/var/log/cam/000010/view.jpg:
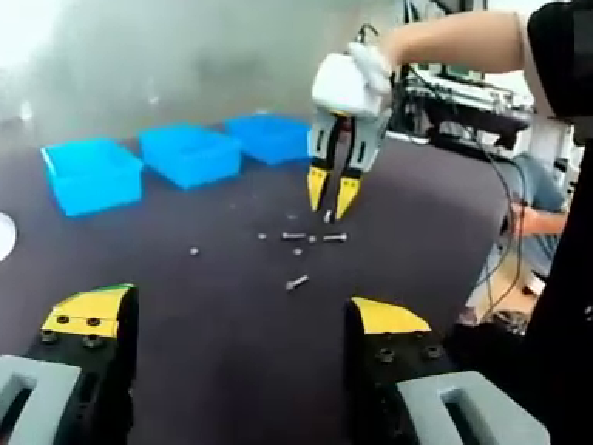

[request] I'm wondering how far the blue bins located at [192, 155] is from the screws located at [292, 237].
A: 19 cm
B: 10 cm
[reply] A
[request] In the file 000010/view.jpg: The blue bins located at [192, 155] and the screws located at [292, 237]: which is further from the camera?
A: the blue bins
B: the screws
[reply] A
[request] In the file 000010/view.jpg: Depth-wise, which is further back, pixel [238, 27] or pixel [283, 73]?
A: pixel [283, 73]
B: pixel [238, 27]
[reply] A
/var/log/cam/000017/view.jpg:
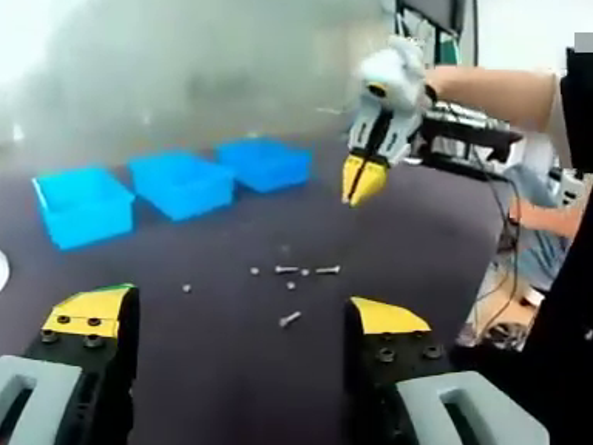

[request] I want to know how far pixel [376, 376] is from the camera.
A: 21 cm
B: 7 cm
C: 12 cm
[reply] B
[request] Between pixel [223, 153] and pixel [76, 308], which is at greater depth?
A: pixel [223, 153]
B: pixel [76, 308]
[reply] A
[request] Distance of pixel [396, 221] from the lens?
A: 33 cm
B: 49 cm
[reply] B
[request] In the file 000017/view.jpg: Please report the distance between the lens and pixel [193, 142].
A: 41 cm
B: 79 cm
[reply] B
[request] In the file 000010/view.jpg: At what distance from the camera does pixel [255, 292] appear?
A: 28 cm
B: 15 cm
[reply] A
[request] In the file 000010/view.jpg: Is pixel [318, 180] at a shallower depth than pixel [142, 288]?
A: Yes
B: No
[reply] B
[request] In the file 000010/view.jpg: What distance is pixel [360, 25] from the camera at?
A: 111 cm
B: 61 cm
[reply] A
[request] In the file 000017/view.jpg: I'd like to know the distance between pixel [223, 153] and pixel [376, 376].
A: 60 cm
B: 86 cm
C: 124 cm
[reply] A
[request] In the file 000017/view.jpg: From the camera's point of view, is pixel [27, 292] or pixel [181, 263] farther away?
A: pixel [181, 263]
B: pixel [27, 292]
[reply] A
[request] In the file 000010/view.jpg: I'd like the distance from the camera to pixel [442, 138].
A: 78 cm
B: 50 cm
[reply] A
